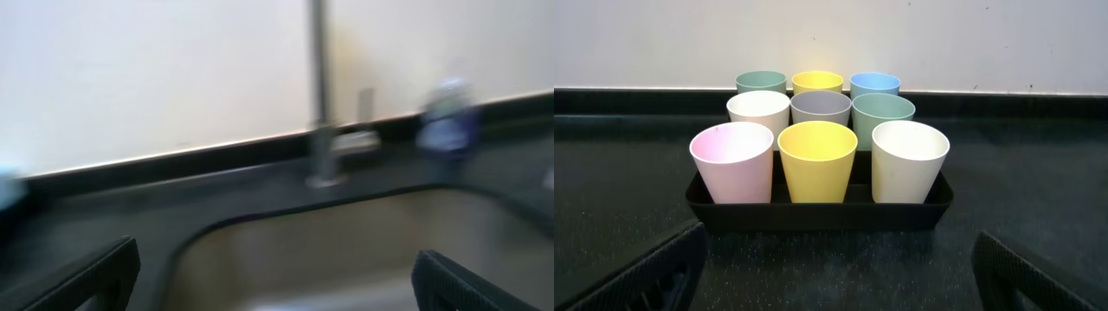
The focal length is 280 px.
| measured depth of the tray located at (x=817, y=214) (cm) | 26.2 |
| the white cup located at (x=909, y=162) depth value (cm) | 24.3 |
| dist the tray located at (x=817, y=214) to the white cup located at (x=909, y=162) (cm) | 9.6 |
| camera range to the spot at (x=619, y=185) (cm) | 33.7 |
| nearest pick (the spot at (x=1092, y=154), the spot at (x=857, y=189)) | spot at (x=857, y=189) |
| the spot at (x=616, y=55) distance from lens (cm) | 44.2 |
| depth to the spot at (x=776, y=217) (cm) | 26.3 |
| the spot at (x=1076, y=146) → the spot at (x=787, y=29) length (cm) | 48.8 |
